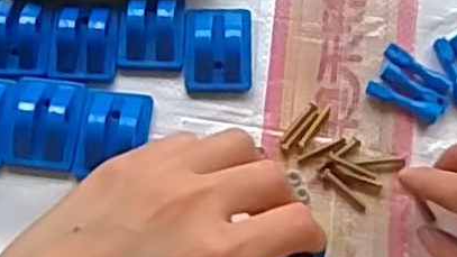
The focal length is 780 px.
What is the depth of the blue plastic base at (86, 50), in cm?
39.6
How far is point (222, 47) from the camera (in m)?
0.39
